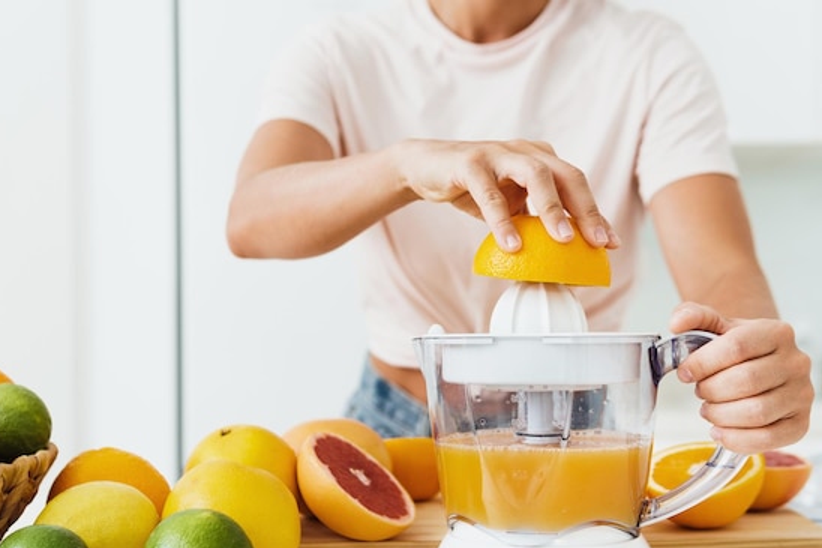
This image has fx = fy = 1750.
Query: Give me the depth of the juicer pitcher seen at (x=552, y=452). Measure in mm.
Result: 1015 mm.
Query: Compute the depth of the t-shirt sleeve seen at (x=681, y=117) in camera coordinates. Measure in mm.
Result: 1594 mm.
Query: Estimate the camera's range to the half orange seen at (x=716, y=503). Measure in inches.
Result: 45.0 in.
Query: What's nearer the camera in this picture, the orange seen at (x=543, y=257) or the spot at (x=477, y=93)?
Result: The orange seen at (x=543, y=257).
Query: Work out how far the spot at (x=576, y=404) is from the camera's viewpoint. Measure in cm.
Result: 102.2 cm.
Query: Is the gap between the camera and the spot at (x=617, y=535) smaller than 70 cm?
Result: No.
